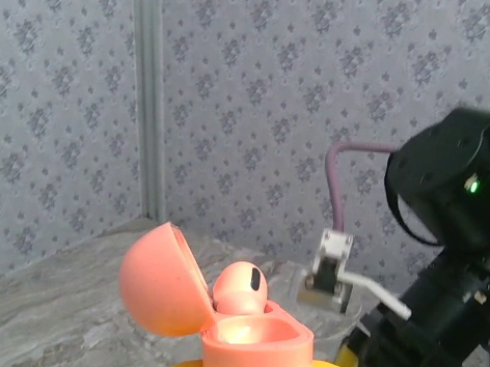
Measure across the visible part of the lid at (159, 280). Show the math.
Real size: about 1.9 cm
Opposite edges: (139, 238), (184, 334)
Apparent size = sqrt((184 - 139)^2 + (334 - 238)^2) = 106 px
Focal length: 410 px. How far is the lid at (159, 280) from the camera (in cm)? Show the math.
Distance = focal length * real size / apparent size = 410 * 1.9 / 106 = 7.3 cm
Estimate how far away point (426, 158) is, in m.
0.239
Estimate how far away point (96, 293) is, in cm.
63.3
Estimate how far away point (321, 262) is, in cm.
26.9
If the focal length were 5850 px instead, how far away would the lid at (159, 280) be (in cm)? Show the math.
Distance = focal length * real size / apparent size = 5850 * 1.9 / 106 = 104.9 cm
